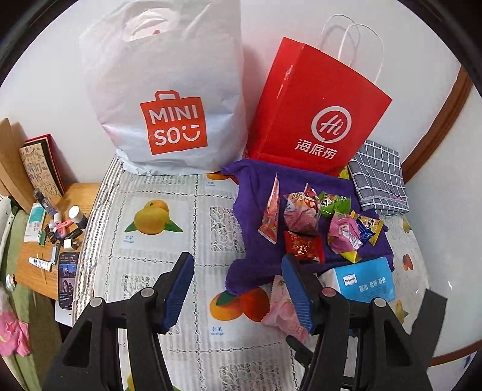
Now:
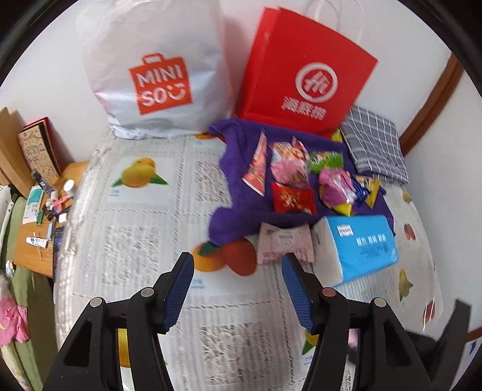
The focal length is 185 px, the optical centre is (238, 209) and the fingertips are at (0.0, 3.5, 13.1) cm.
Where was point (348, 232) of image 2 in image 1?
[353, 281]
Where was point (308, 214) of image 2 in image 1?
[317, 263]
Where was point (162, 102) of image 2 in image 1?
[175, 142]
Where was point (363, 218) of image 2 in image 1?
[366, 264]
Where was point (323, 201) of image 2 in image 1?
[330, 246]
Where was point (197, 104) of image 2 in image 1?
[212, 147]
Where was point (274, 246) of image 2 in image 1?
[286, 296]
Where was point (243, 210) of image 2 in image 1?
[257, 261]
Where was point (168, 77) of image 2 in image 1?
[183, 117]
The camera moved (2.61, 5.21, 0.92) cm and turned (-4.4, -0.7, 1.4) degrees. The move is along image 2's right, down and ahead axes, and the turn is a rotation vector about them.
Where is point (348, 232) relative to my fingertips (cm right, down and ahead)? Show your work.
In image 1: (353, 281)
Lens distortion: too large to triangulate
Depth ≈ 20.9 cm
Right of the camera ≈ 14.4 cm
Down from the camera ≈ 3.1 cm
From the fingertips = (right, down, depth) - fingertips = (14.4, 3.1, 20.9) - (0.0, 3.5, 13.1) = (14.4, -0.4, 7.8) cm
If I closed now, would that point be between the fingertips? no
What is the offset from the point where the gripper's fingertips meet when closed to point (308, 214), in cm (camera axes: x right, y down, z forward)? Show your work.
In image 1: (317, 263)
Lens distortion: too large to triangulate
Depth ≈ 24.3 cm
Right of the camera ≈ 9.8 cm
Down from the camera ≈ 0.8 cm
From the fingertips = (right, down, depth) - fingertips = (9.8, 0.8, 24.3) - (0.0, 3.5, 13.1) = (9.8, -2.7, 11.2) cm
If I closed now, would that point be between the fingertips? no
